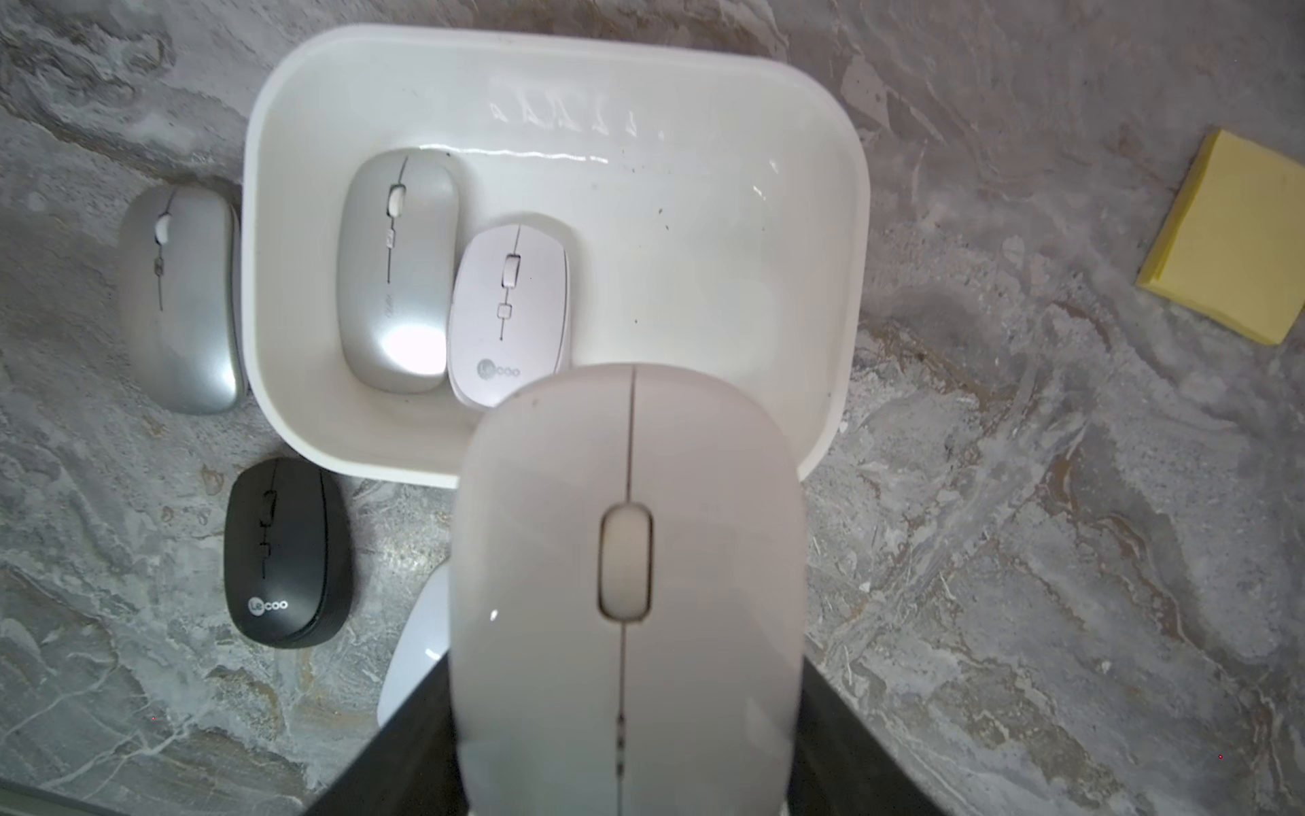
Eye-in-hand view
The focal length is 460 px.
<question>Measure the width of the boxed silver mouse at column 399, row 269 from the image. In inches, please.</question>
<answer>Around 2.2in across.</answer>
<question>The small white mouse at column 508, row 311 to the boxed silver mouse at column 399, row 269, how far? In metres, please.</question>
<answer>approx 0.059m</answer>
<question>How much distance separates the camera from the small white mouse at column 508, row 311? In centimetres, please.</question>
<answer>It's about 21.8cm away.</answer>
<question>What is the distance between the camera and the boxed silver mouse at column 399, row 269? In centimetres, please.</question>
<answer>Roughly 22.4cm.</answer>
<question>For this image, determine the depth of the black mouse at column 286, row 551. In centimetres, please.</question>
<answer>The camera is 23.6cm from the black mouse at column 286, row 551.</answer>
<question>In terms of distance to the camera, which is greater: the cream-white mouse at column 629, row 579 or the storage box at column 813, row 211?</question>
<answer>The storage box is further away.</answer>
